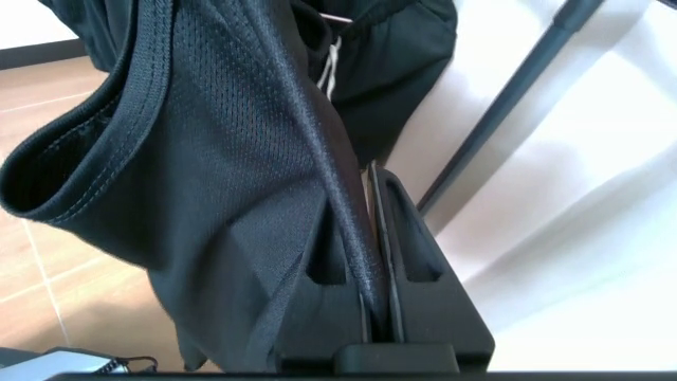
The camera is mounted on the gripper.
Of pixel (639, 28) and pixel (179, 113), which is a longer way from the camera?
=> Pixel (639, 28)
What's the distance to pixel (603, 170) from the camera position in cm?
=> 49.3 cm
Give an estimate of the distance between pixel (33, 272) and pixel (639, 28). I need it in cm.
=> 148.1 cm
